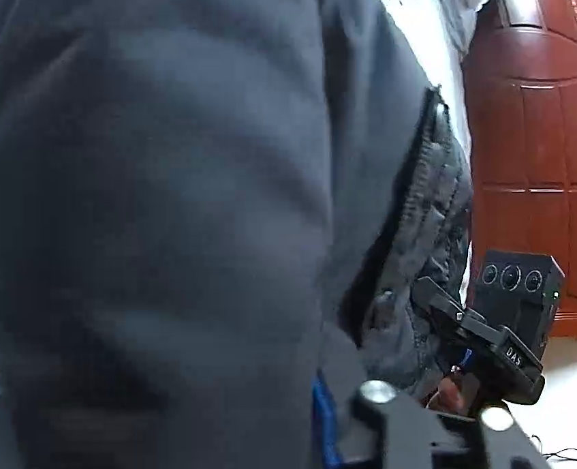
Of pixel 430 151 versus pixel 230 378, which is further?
pixel 430 151

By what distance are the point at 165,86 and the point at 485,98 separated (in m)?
1.37

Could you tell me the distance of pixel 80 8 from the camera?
0.193 feet

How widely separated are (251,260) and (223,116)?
0.03 meters

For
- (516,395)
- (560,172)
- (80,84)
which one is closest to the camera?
(80,84)

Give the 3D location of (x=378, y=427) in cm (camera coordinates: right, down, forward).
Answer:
(1.9, 3.8, 7.7)

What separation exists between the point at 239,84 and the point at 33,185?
0.04 m

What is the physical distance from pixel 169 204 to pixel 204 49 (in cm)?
2.8

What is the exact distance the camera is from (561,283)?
27.8cm

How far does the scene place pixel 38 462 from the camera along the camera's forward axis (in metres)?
0.06

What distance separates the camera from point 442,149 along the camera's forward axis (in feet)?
0.56

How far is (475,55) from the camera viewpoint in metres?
1.20

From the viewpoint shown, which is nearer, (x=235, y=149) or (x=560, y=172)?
(x=235, y=149)

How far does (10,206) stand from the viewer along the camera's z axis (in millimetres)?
62

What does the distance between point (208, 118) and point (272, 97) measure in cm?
1.5

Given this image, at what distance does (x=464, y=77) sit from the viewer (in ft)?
3.99

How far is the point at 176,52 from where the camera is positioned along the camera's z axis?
64mm

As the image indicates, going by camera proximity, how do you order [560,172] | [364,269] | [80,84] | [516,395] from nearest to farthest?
1. [80,84]
2. [364,269]
3. [516,395]
4. [560,172]

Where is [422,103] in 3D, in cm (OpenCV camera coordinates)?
(5.4, -5.0, 15.4)

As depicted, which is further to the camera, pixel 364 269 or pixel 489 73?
pixel 489 73

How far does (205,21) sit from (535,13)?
1.55 m

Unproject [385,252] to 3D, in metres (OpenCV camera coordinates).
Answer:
(0.038, 0.007, 0.161)

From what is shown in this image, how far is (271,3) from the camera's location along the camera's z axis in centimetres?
7.5
